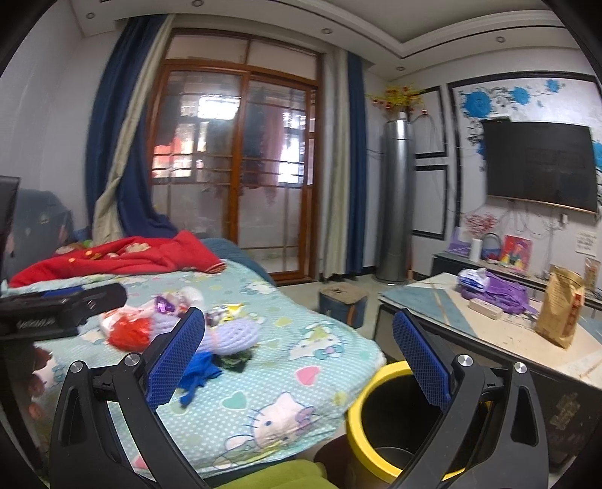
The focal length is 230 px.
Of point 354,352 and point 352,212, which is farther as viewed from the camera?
point 352,212

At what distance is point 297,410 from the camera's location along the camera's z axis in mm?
209

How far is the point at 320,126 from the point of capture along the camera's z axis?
2.166 m

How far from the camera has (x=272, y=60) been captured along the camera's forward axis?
6.170 ft

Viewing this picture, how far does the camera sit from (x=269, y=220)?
222.7cm

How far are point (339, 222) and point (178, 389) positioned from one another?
2.100m

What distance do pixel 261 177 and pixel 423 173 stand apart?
1.769m

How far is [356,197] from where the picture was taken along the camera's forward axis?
2.210 meters

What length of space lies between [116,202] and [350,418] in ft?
5.283

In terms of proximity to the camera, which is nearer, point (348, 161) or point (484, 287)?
point (484, 287)

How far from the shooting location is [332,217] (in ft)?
7.286

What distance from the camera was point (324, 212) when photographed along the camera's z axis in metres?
2.254

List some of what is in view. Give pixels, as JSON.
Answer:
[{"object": "yellow-rimmed bin", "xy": [361, 421]}]

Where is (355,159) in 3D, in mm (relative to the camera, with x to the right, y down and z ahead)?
(562, -875, 2145)

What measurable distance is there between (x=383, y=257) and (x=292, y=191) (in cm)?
119.8

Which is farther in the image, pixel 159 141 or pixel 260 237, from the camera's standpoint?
pixel 260 237

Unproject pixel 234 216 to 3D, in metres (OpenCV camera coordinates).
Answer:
(-0.567, -0.266, 1.974)

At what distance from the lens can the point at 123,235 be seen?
111.9 centimetres
